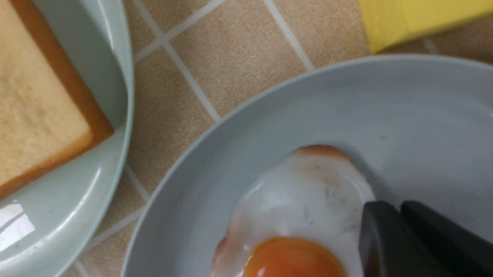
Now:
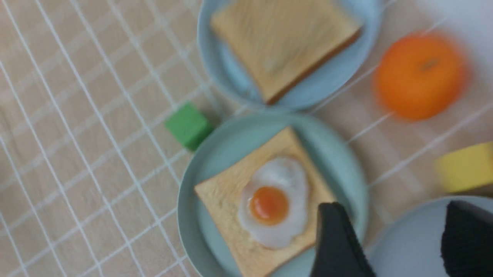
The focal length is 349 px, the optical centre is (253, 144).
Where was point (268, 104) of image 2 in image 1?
out of view
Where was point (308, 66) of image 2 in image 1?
out of view
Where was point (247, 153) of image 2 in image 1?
out of view
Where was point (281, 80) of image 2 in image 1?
out of view
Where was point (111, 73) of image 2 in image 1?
out of view
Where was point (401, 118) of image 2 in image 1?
out of view
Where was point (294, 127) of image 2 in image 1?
out of view
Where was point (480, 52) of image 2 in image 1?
out of view
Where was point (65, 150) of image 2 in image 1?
out of view
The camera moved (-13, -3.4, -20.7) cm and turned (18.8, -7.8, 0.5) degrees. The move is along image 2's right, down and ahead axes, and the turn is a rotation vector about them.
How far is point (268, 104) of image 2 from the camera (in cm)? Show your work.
Same point in image 1: out of view, so can't triangulate
Estimated depth ≈ 36.4 cm
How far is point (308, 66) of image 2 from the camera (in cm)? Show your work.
Same point in image 1: out of view, so can't triangulate
Estimated depth ≈ 35.3 cm
